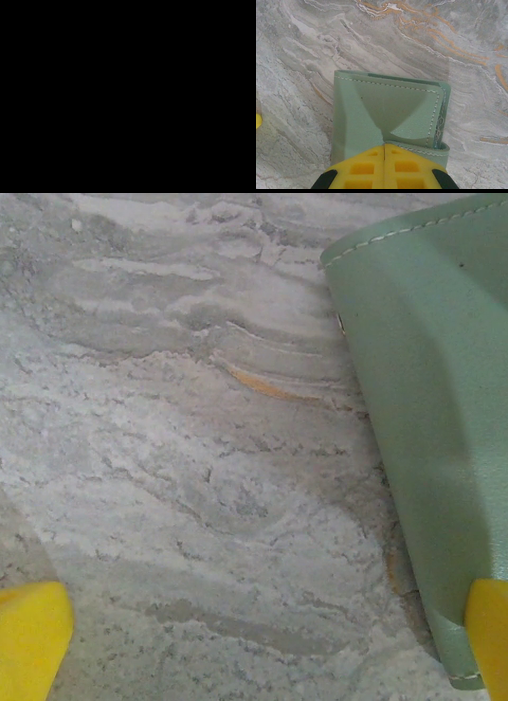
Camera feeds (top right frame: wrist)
[request] How much do the fingers need to go left or right to get in line with the pale green card holder at pixel (x=390, y=114)? Use centimeters.
[reply] right 0.4 cm
[request] wrist cam says up or down from the gripper's centerline for the pale green card holder at pixel (x=390, y=114)?
[reply] up
[request] Compute the distance along the gripper's forward axis from the finger tips to the pale green card holder at pixel (x=390, y=114). Use centimeters.
[reply] 1.4 cm
